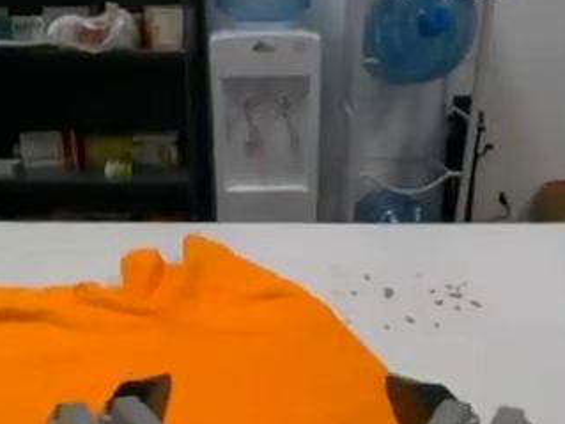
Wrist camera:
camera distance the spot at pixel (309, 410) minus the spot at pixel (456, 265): -0.187 m
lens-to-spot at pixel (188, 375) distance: 0.381 m
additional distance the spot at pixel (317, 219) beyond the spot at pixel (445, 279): 1.342 m
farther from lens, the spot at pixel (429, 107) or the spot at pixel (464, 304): the spot at pixel (429, 107)
